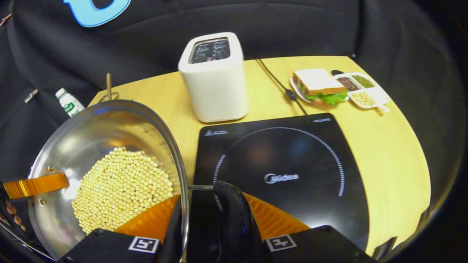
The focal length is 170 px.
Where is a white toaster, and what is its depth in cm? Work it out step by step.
Pixel: (214, 78)
Opposite edges: (184, 83), (245, 73)
Size in the image = sqrt((245 - 184)**2 + (83 - 73)**2) = 62 px
True size ~ 12.1 cm
Distance = focal length * true size / size in the image = 170 * 12.1 / 62 = 33.2 cm
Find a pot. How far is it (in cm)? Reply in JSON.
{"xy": [81, 150], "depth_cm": 21.3}
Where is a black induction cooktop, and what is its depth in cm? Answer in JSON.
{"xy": [294, 160], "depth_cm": 24.6}
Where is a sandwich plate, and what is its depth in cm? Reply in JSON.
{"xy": [318, 86], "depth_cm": 35.7}
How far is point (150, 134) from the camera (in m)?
0.19
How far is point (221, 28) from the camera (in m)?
0.63
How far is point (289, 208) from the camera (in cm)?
19.3
